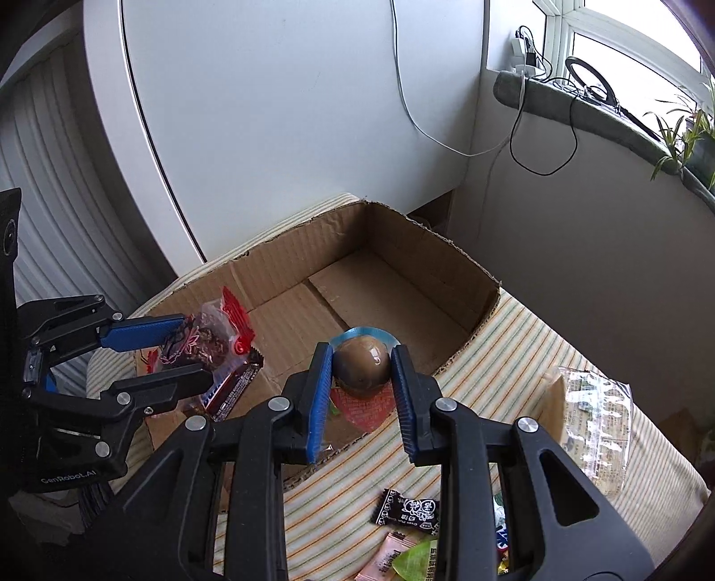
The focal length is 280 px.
1. How far does point 481,171 lie from the point of view of this shot? Measure in inches.
22.9 inches
2. Estimate the camera's range to point 436,224. Measure in inches.
30.1 inches
3. Which of these two is further from the camera: point 577,393, point 490,430?
point 577,393
4. Looking at this photo, is point 409,425 farther from the camera than point 354,439? Answer yes or no.
no
5. How far does point 549,103 lie from the point of view of this shot? Measure in inches.
14.2 inches
6. In the actual world, point 490,430 is how far from point 436,224? Measure in inches.
29.6 inches
